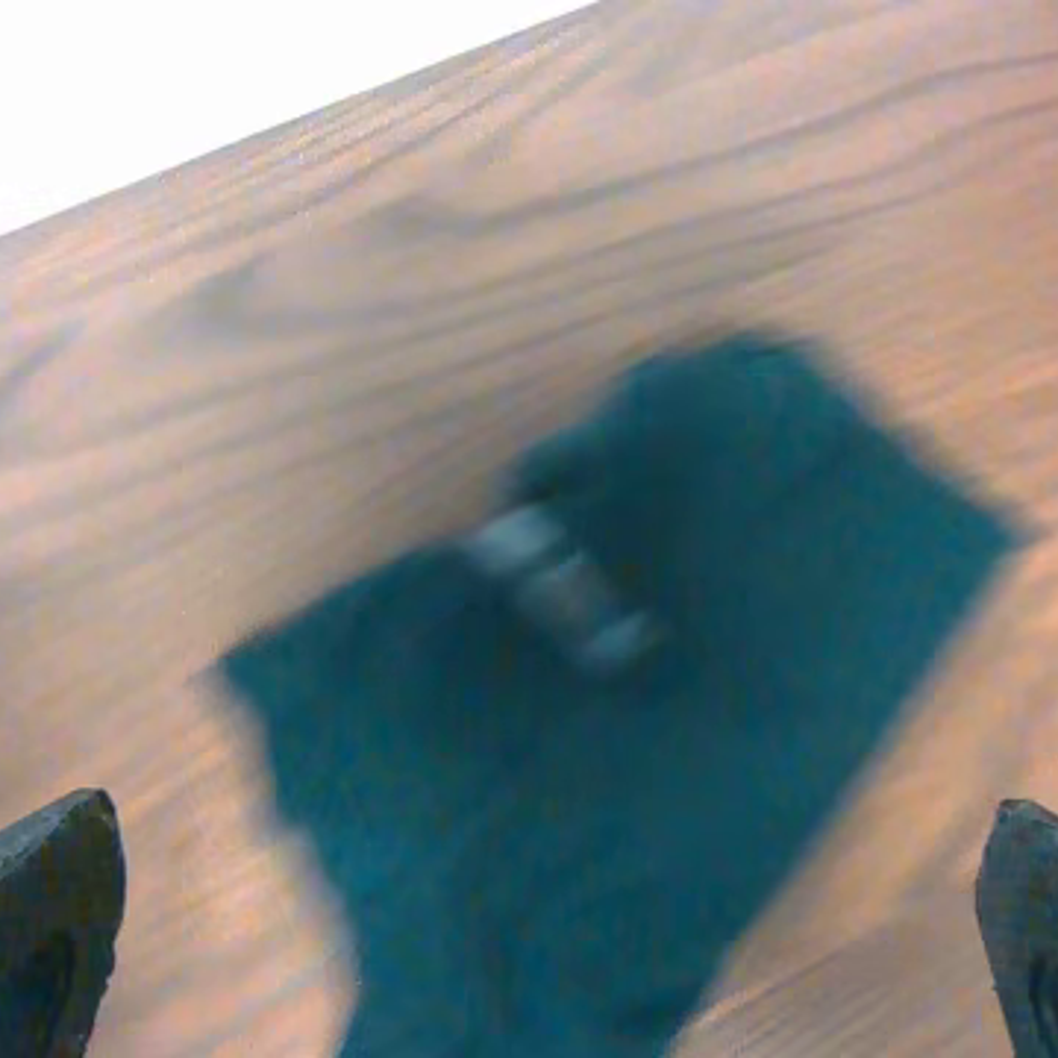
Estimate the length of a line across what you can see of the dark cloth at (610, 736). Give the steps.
Real size ≈ 21.7 cm
Edges: (348, 922), (960, 490)
Apparent size = √((960 − 348)² + (922 − 490)²) = 749 px
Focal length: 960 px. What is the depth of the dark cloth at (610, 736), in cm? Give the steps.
Distance = focal length × real size ÷ apparent size = 960 × 21.7 ÷ 749 = 27.8 cm
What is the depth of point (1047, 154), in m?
0.35
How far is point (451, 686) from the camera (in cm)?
27.6
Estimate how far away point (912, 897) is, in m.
0.24
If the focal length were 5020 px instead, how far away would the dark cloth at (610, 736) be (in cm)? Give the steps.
Distance = focal length × real size ÷ apparent size = 5020 × 21.7 ÷ 749 = 145.4 cm
